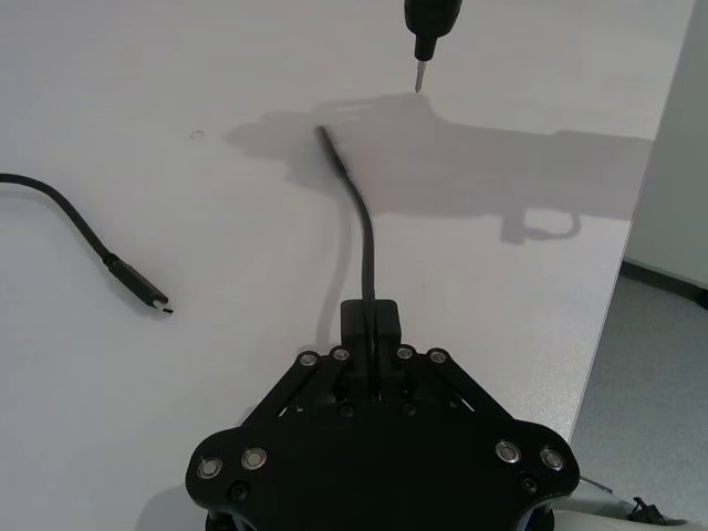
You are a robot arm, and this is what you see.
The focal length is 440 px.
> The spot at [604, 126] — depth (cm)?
26.4 cm
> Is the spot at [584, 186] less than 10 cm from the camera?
no
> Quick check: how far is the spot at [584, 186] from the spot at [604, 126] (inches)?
2.3 in
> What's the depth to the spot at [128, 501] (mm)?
144 mm
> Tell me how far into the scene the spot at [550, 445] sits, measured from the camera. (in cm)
10.3 cm
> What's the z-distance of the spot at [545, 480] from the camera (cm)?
9.4 cm
